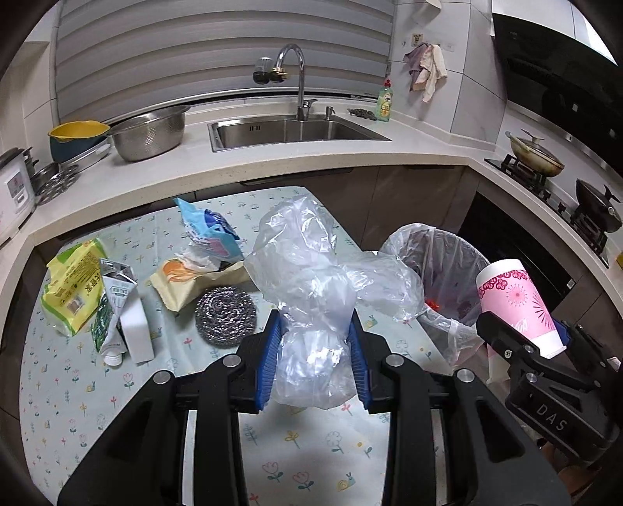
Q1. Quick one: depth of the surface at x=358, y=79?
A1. 1003 mm.

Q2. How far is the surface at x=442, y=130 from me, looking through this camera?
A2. 871 mm.

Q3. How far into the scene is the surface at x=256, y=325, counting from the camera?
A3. 264 mm.

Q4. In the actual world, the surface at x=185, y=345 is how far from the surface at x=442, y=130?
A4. 1176 mm.

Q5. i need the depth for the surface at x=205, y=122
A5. 803 mm.

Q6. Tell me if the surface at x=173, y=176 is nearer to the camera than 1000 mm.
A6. Yes.

